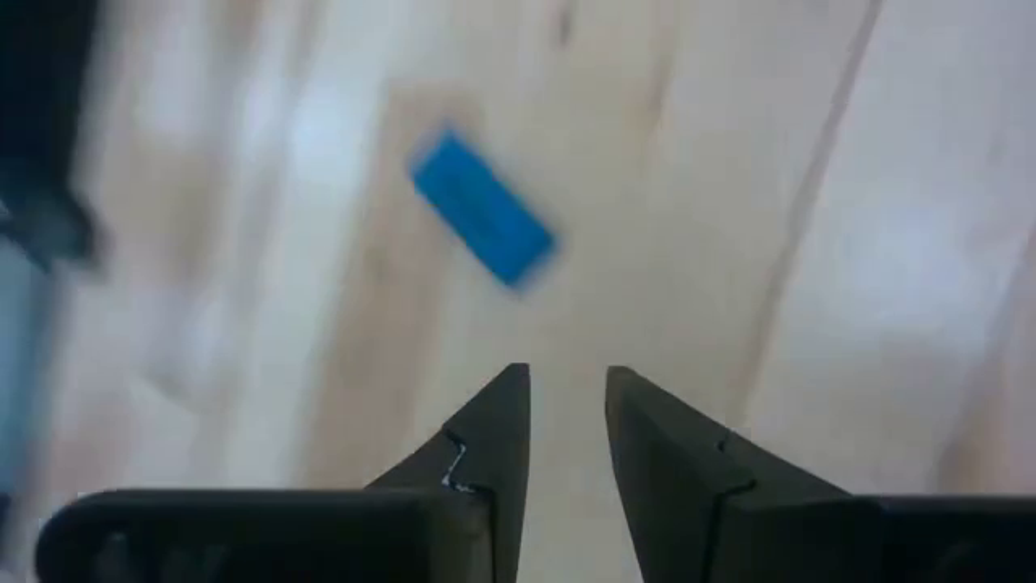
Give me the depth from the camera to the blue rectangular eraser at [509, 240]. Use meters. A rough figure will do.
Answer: 0.15 meters
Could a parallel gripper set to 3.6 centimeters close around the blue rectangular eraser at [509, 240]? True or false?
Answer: True
